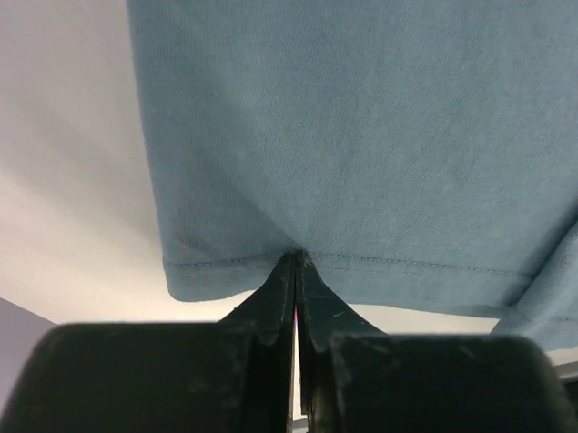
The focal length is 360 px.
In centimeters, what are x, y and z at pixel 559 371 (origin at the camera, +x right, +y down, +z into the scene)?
(17.0, 9.8, 21.9)

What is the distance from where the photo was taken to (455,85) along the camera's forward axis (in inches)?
3.95

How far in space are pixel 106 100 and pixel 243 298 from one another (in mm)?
108

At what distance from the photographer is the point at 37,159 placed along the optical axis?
12.2cm

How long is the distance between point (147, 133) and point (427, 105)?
0.278ft

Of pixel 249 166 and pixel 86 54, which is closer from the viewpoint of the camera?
pixel 86 54

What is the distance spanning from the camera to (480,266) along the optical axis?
0.479ft

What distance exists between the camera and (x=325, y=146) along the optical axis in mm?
114

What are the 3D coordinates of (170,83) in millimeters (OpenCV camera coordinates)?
(-33, -37, 100)

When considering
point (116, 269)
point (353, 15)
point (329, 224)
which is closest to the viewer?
point (353, 15)

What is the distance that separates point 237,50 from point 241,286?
9.3 centimetres

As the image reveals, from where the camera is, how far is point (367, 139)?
0.368 feet

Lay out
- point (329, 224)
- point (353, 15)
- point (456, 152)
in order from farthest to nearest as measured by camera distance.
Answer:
1. point (329, 224)
2. point (456, 152)
3. point (353, 15)

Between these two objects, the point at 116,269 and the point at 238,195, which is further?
the point at 116,269

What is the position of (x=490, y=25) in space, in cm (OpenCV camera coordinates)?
(5.1, -4.9, 8.9)

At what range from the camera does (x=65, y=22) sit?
91mm

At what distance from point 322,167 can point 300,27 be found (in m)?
0.04

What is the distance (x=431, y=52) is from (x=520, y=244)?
0.09 meters

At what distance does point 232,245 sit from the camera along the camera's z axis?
0.457 ft

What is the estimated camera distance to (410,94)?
10.2cm

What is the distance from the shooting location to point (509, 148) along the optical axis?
112 mm

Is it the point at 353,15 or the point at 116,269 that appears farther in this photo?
the point at 116,269

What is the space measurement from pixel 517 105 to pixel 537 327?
4.35 inches
